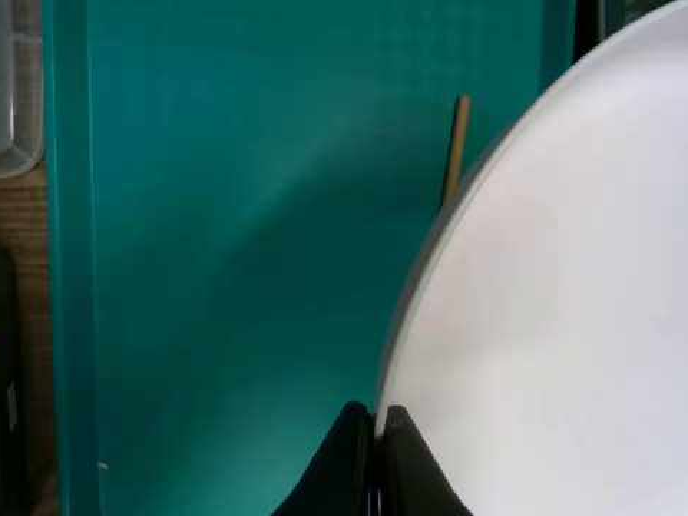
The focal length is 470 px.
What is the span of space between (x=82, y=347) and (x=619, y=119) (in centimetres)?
27.0

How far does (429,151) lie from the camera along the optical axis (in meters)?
0.29

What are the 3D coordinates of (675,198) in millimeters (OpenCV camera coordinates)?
(87, -16, 115)

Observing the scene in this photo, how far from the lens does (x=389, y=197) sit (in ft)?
0.96

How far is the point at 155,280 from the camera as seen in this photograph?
0.27 meters

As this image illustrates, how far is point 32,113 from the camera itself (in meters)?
0.24

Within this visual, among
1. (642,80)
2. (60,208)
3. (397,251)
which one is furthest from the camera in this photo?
(397,251)

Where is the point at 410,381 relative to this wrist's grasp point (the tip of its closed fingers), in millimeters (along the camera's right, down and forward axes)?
(8, -8, 2)

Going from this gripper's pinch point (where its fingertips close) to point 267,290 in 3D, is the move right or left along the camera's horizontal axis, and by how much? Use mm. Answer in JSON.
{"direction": "left", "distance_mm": 51}

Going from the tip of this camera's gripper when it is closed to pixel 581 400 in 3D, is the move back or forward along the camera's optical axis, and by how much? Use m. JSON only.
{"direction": "forward", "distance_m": 0.024}

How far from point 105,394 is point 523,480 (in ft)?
0.78

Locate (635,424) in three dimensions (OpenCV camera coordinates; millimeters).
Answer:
(84, 48, 128)

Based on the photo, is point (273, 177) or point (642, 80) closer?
point (642, 80)

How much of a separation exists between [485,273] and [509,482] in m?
0.06

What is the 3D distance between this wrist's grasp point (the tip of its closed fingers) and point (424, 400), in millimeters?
13

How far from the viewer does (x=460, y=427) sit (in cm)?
10.5

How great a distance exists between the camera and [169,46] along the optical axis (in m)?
0.26

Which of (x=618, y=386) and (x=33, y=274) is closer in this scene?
(x=618, y=386)

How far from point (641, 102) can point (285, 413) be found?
0.25 meters

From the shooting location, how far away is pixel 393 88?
285 millimetres

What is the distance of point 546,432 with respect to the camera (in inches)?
4.56

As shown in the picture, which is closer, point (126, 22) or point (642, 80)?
point (642, 80)

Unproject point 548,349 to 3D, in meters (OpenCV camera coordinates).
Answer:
(0.050, 0.022, 0.111)

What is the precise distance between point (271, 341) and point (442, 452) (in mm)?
193

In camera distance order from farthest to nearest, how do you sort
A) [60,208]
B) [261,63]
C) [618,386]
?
[261,63], [60,208], [618,386]

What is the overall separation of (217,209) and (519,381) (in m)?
0.21

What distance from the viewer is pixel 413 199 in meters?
0.29
